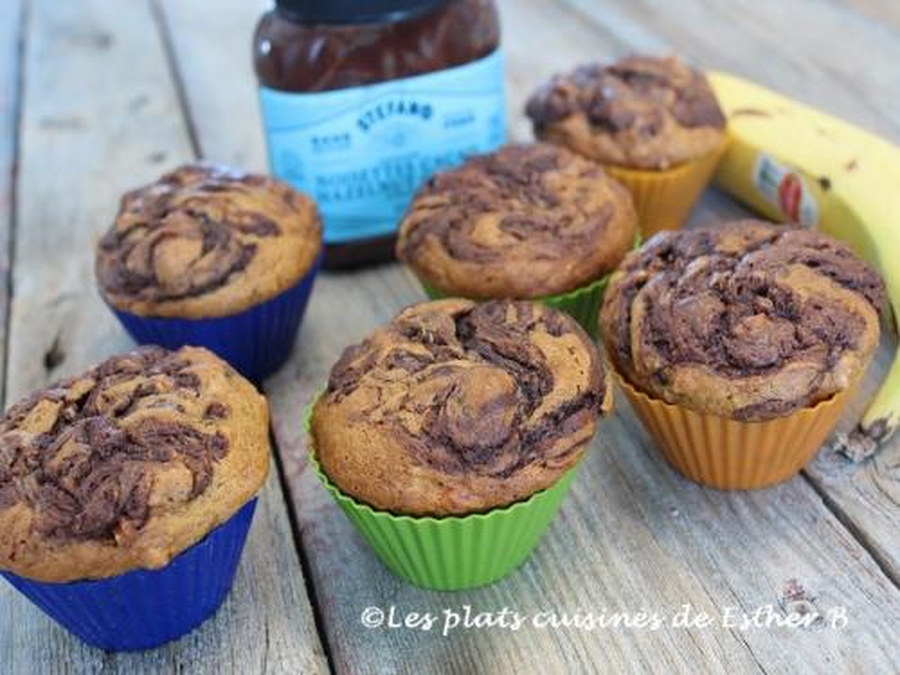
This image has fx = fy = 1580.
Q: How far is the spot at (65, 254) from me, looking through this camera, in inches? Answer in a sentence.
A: The z-distance from the camera to the spot at (65, 254) is 22.9 in.
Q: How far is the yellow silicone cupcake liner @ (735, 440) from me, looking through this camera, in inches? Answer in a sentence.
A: The z-distance from the camera to the yellow silicone cupcake liner @ (735, 440) is 16.7 in.
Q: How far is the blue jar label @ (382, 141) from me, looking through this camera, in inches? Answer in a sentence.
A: The z-distance from the camera to the blue jar label @ (382, 141) is 20.6 in.
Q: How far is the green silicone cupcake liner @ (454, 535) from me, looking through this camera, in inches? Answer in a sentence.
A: The z-distance from the camera to the green silicone cupcake liner @ (454, 535) is 15.8 in.
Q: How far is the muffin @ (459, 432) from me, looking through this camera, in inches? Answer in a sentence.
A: The z-distance from the camera to the muffin @ (459, 432) is 15.6 in.
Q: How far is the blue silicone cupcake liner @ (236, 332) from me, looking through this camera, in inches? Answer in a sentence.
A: The z-distance from the camera to the blue silicone cupcake liner @ (236, 332) is 19.0 in.
